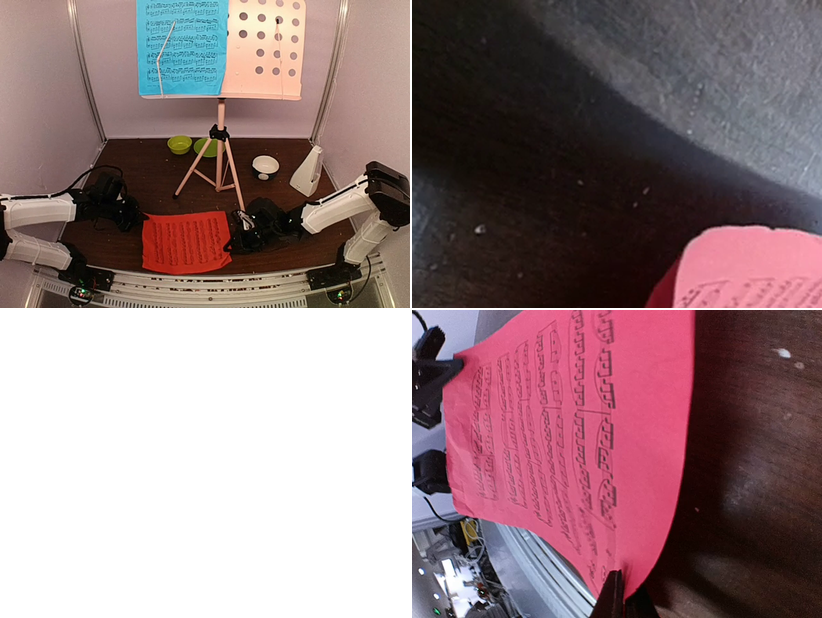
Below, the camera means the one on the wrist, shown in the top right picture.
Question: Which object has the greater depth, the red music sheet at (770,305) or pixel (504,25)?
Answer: the red music sheet at (770,305)

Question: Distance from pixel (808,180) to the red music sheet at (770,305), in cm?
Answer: 7.4 centimeters

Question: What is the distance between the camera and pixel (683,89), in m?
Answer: 0.143 meters

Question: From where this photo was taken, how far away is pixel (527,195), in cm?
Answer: 12.5 centimeters

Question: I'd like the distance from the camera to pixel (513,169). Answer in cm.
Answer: 11.8 centimeters

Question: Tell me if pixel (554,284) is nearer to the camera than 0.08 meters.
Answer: no

